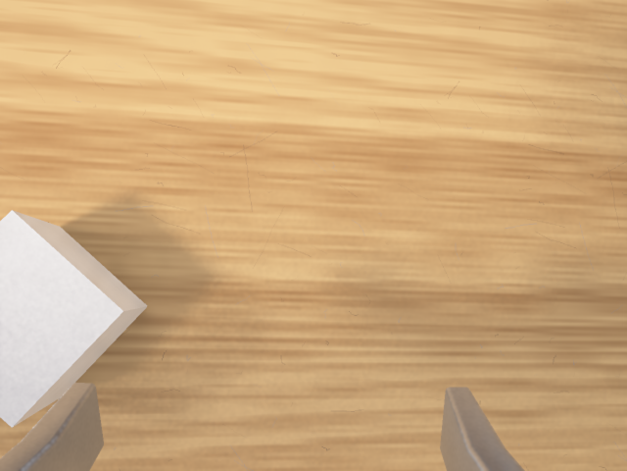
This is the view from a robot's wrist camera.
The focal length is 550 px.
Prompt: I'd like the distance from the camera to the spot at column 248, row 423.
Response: It's roughly 24.6 centimeters from the lens.

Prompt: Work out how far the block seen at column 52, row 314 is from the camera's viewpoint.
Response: It's 19.0 centimeters away.

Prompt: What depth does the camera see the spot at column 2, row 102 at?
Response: 24.4 centimeters or so.

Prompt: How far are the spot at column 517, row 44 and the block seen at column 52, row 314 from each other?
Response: I'd say 24.7 centimeters.

